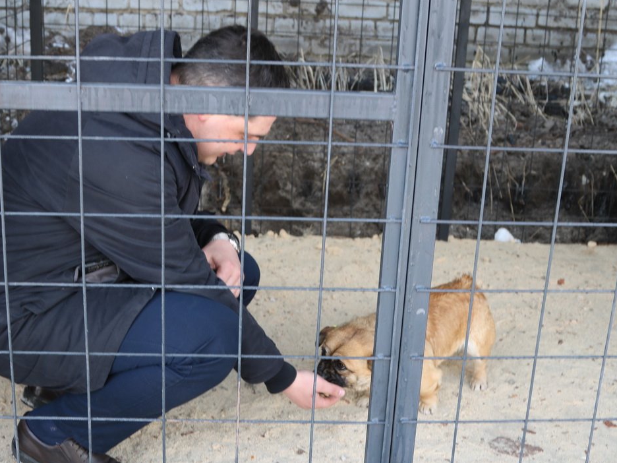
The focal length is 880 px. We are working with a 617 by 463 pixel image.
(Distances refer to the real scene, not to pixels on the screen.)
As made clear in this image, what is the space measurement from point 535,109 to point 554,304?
8.62 feet

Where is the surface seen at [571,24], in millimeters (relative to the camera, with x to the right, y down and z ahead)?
(2480, -1953, 8366)

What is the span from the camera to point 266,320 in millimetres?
4627

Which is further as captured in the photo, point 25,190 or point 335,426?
point 335,426

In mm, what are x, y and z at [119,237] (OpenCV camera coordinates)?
(-588, 17, 2736)

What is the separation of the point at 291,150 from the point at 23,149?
361cm

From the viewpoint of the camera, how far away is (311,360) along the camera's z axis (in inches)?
172

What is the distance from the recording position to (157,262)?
2.82 meters

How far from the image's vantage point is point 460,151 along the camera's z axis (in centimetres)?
637

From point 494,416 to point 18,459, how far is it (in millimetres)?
2075

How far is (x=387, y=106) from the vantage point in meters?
2.38

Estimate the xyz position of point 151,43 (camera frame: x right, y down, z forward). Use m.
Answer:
(-0.46, -0.55, 2.58)

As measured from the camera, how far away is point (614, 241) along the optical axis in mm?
6245

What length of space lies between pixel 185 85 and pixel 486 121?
4970mm

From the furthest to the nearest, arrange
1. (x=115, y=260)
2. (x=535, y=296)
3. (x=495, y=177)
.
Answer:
(x=495, y=177) → (x=535, y=296) → (x=115, y=260)

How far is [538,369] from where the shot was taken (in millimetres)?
4290

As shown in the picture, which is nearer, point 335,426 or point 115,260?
point 115,260

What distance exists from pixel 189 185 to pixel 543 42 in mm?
6092

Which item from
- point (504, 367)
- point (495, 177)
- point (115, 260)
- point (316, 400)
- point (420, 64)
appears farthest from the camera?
point (495, 177)

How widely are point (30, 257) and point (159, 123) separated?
28.6 inches

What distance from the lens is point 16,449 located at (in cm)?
314

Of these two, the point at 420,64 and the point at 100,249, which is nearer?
the point at 420,64

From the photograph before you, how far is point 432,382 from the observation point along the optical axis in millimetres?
3803
